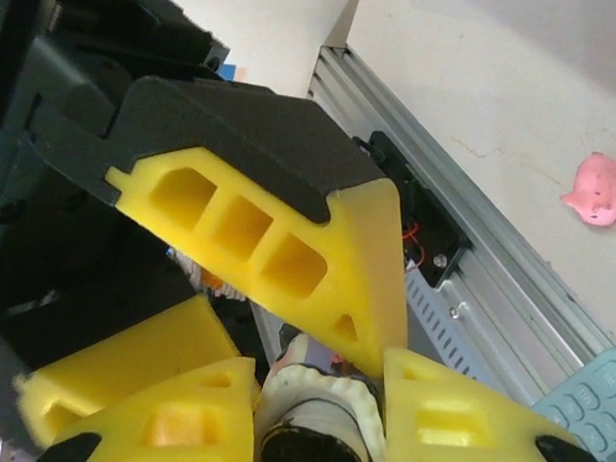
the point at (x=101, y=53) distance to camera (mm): 95
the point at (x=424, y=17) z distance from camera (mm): 498
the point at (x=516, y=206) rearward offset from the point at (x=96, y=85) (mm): 318
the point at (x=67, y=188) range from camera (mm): 110
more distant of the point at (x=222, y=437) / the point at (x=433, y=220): point at (x=433, y=220)
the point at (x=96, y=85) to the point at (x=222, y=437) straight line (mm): 62
